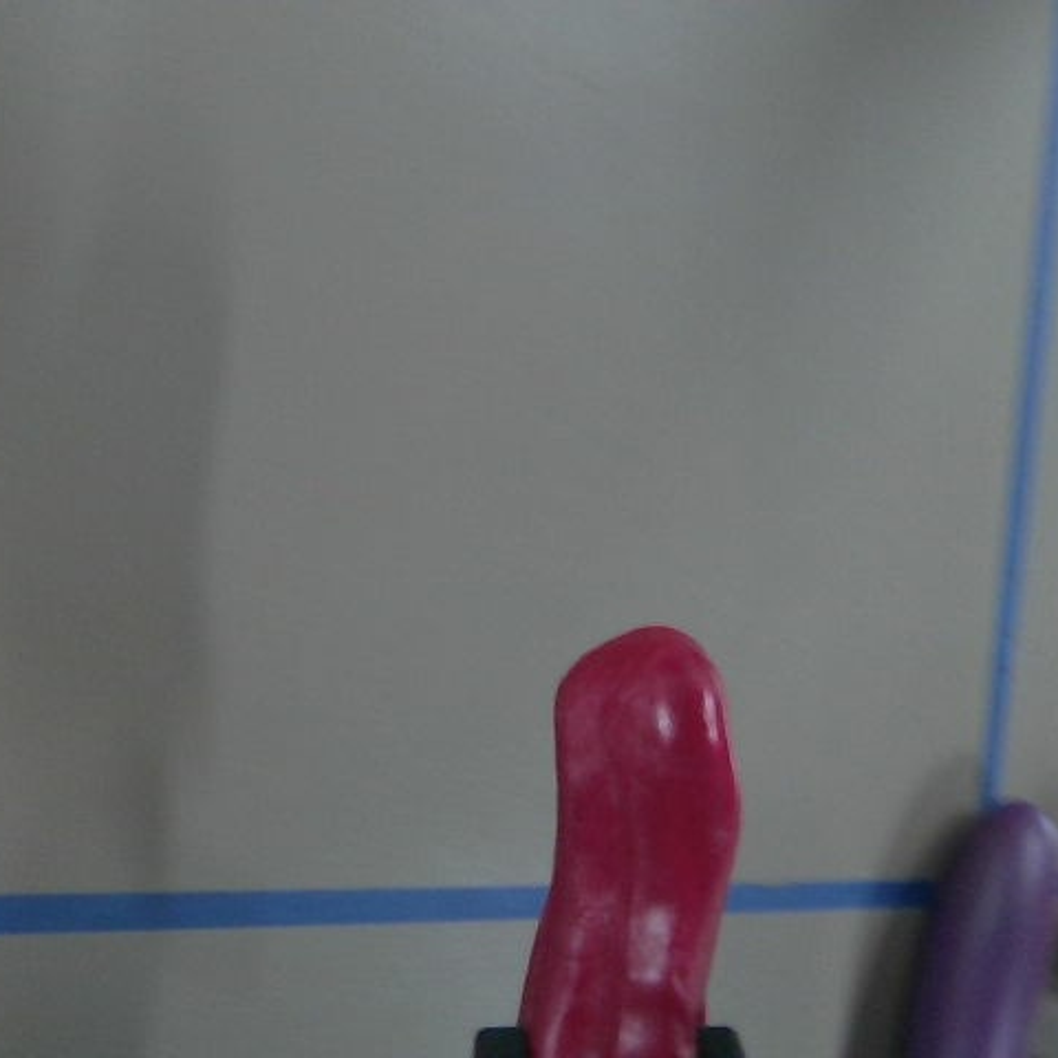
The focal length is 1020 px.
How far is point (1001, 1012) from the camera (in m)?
0.33
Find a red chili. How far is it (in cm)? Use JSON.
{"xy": [649, 787], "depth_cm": 13.9}
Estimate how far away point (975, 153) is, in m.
0.35
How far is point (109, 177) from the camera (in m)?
0.24
